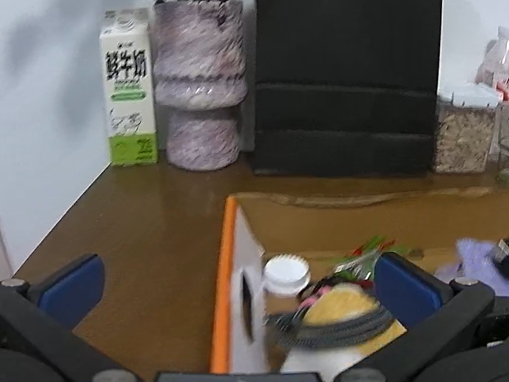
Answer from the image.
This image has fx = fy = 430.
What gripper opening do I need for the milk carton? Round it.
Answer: I'd say 0.07 m.
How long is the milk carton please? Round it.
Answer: Probably 0.23 m.
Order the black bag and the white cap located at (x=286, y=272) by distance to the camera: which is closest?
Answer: The white cap, by the look of it.
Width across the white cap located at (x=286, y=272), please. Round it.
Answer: About 0.04 m.
